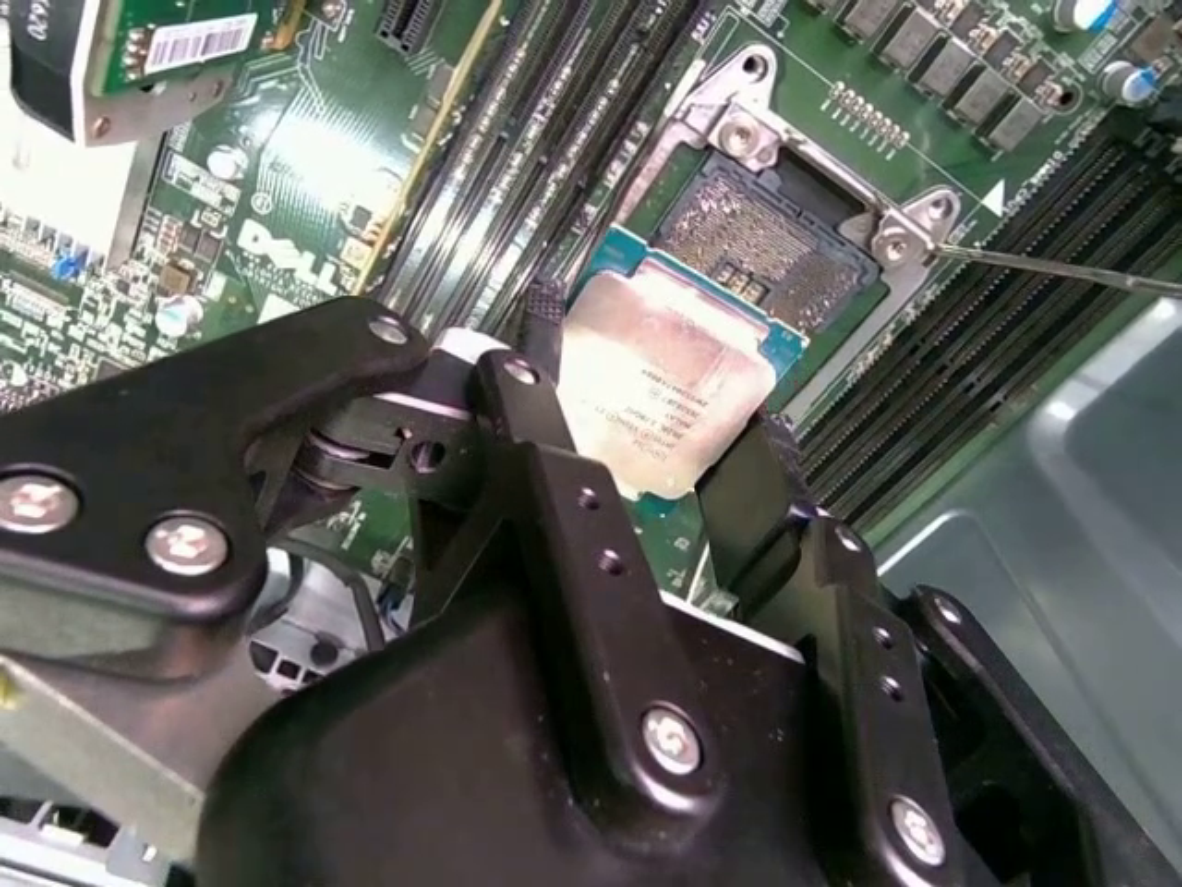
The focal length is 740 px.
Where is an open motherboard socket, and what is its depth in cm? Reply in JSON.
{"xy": [767, 230], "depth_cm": 17.5}
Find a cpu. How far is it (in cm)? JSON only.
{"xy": [669, 392], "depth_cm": 14.5}
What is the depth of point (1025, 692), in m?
0.102
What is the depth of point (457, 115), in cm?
16.2
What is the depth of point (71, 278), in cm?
19.1
